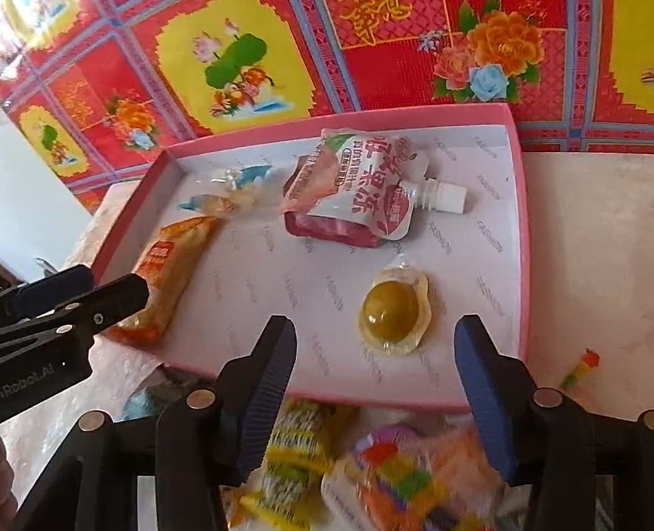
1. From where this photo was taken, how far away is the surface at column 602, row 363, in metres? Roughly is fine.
0.13 m
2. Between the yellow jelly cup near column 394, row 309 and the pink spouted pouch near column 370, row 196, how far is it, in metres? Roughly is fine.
0.06 m
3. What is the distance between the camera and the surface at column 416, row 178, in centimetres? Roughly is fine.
21 cm
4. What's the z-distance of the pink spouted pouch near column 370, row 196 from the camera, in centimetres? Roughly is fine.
20 cm
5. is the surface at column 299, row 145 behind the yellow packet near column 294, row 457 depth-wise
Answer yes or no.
yes
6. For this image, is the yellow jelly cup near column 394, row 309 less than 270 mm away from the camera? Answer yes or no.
yes
